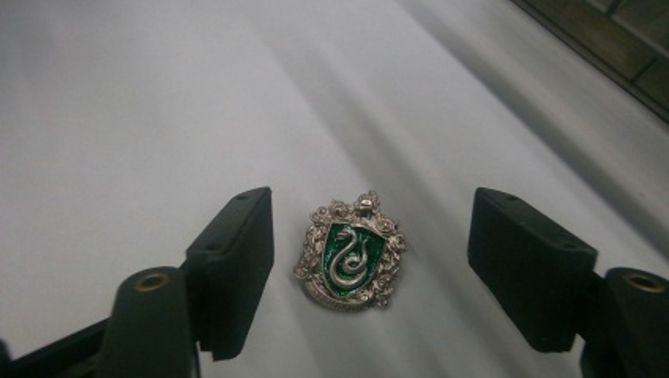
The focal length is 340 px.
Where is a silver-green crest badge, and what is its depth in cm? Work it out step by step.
Position in the image: (347, 268)
Endpoints: (335, 309), (371, 191)
Size in the image = sqrt((371 - 335)^2 + (309 - 191)^2) = 123 px
Real size ≈ 4.0 cm
Depth = focal length * real size / size in the image = 340 * 4.0 / 123 = 11.1 cm
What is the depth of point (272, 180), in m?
0.135
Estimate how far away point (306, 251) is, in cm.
11.4
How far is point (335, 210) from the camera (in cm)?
11.5
